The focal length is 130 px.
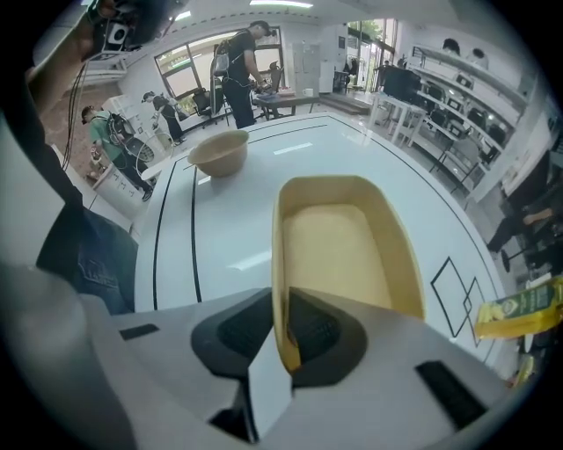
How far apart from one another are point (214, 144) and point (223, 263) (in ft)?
0.768

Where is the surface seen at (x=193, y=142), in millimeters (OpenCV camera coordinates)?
(-2005, -1822, 2441)

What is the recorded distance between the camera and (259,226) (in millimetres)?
165

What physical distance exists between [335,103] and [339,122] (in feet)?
13.526

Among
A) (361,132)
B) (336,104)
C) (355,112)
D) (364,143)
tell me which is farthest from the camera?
(336,104)

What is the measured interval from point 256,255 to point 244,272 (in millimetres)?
22

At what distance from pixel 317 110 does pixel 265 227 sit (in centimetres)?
386.4

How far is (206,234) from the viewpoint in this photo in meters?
0.166

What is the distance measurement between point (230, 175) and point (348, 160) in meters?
0.221

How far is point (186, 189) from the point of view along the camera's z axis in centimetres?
22.3

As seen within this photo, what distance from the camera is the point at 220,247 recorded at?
0.154m

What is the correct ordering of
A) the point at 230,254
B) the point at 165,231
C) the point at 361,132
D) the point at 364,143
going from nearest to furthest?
the point at 230,254, the point at 165,231, the point at 364,143, the point at 361,132

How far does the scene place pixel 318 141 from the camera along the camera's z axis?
0.264m

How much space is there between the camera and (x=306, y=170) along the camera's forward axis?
214 millimetres

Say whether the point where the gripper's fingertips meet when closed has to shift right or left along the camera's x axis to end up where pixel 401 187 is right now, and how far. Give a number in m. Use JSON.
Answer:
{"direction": "right", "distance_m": 0.215}

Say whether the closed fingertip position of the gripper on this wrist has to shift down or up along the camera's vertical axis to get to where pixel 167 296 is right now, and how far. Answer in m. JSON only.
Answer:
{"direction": "down", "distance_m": 0.040}

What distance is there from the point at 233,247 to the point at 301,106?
3.909 meters

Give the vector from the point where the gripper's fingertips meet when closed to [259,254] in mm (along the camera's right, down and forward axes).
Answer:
(-16, -17, 39)

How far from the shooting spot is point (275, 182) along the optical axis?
0.205 meters

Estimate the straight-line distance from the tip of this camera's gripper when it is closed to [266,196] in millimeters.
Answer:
124

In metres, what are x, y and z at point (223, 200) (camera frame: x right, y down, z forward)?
(-0.088, -0.033, 0.195)

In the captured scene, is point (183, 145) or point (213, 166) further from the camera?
point (183, 145)

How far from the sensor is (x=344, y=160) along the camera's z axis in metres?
0.223

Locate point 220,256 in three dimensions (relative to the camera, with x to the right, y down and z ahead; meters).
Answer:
(-0.072, 0.041, 0.148)

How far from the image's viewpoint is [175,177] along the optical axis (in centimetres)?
25.4
